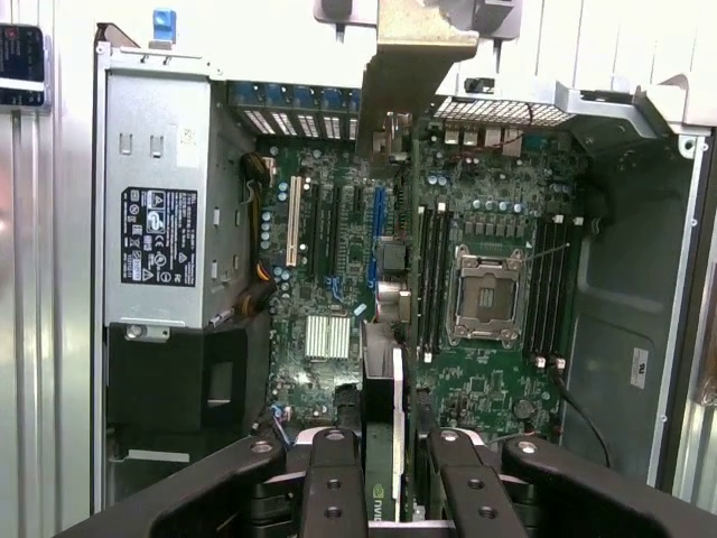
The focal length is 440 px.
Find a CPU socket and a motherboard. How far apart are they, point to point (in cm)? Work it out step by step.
CPU socket: at (484, 311), depth ~ 44.3 cm
Motherboard: at (449, 246), depth ~ 43.9 cm
Gap in the image plane ~ 7.4 cm
Depth gap = 44.3 - 43.9 = 0.4 cm
Total distance = sqrt(gap in the image plane**2 + depth gap**2) = sqrt(7.4**2 + 0.4**2) = 7.4 cm
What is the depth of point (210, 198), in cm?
29.8
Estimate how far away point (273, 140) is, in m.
0.425
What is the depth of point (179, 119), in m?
0.282
